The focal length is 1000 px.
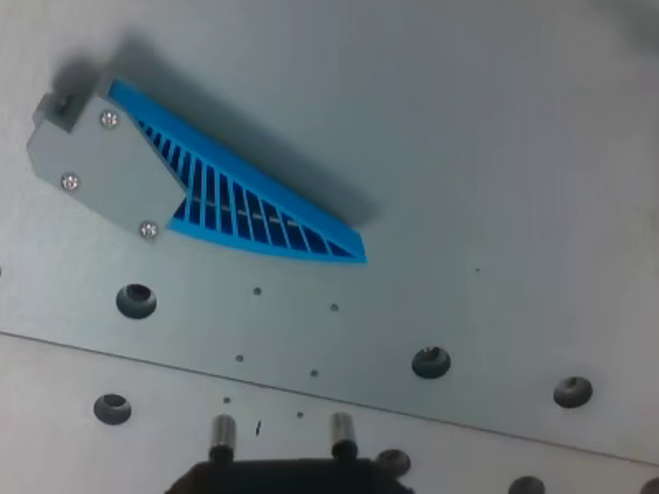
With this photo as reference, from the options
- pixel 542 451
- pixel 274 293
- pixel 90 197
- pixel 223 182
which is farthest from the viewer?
pixel 542 451

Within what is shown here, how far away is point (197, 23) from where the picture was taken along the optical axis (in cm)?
40.0

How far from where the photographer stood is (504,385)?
478mm

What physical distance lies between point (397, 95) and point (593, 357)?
15.9 cm

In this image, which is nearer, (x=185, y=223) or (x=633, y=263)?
(x=185, y=223)

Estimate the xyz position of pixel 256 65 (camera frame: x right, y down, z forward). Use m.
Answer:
(-0.029, -0.073, 0.408)

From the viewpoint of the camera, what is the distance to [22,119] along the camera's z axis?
16.16 inches

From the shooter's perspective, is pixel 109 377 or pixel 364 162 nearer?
pixel 364 162

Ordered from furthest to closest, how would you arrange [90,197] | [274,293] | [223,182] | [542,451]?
[542,451], [274,293], [223,182], [90,197]

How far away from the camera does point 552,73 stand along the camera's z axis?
418mm

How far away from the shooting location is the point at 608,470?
1.650 ft

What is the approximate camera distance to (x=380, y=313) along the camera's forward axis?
457 mm

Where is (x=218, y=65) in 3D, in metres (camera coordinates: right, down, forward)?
(-0.045, -0.073, 0.407)

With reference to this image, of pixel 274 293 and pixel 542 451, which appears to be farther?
pixel 542 451

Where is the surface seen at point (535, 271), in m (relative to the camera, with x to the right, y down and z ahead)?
(0.091, 0.011, 0.454)

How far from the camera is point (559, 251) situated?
45.1cm

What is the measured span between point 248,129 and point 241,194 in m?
0.027

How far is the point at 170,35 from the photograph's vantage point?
40.1cm

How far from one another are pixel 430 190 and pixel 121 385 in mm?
169

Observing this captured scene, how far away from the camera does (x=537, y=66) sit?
417mm

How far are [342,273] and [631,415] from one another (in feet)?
0.527

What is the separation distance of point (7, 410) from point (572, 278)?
269mm

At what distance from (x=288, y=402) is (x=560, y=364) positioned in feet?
0.421
